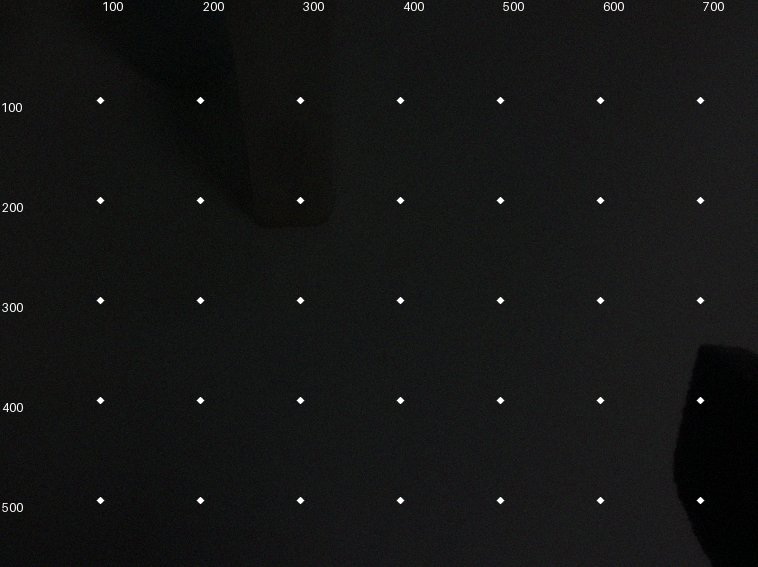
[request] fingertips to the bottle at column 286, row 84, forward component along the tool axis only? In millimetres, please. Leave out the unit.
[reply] 234
